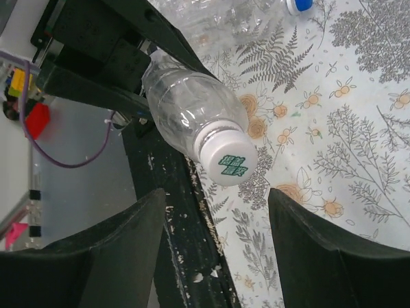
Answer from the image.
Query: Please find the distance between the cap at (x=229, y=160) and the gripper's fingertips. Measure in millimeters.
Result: 21
